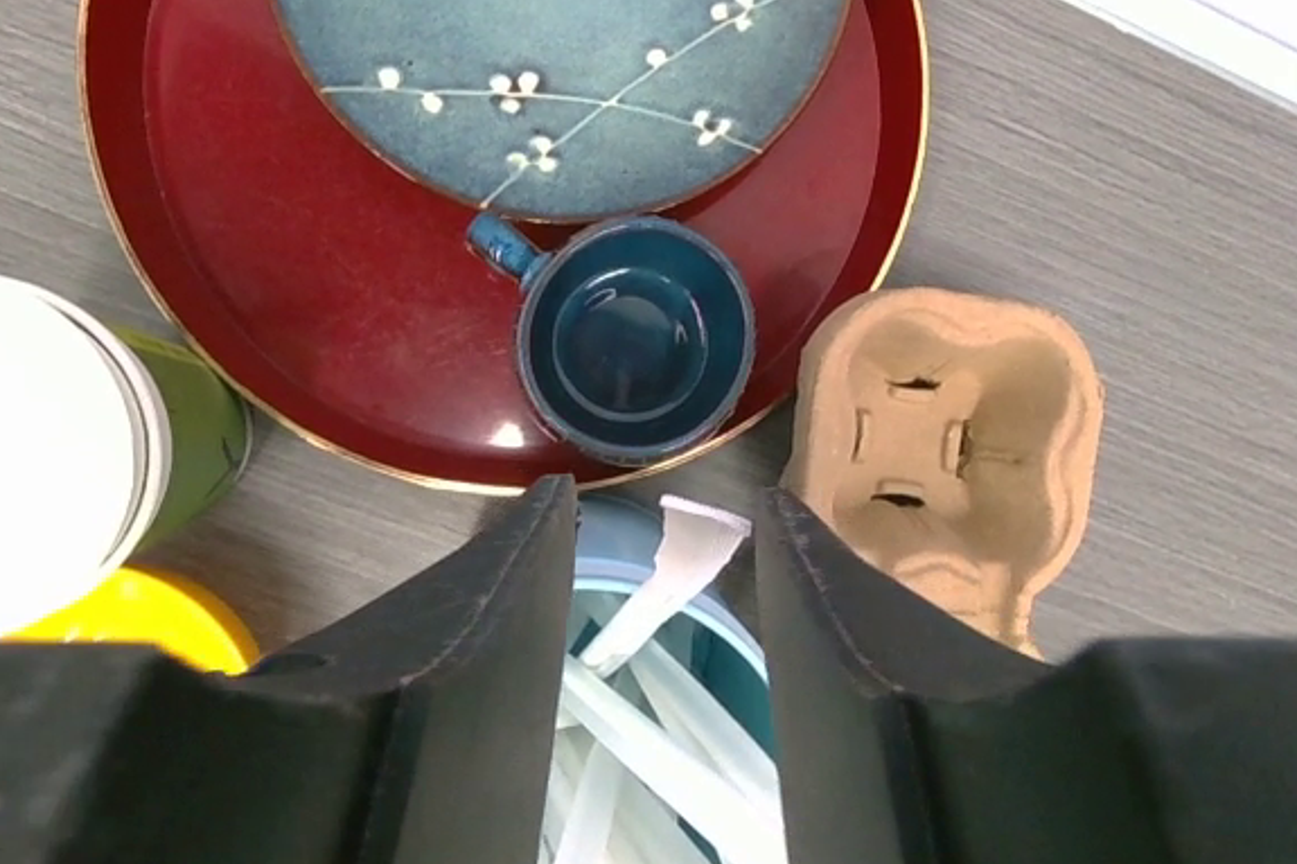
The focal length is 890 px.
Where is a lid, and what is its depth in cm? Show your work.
Location: (46, 474)
Edge pixels: (46, 305), (46, 614)
Size in the image = 614 − 305 = 309 px
Physical size ≈ 7.4 cm
Distance from the camera = focal length × physical size / size in the image = 890 × 7.4 / 309 = 21.3 cm
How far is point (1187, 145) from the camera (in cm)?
37.3
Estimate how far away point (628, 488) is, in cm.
34.7
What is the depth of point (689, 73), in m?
0.330
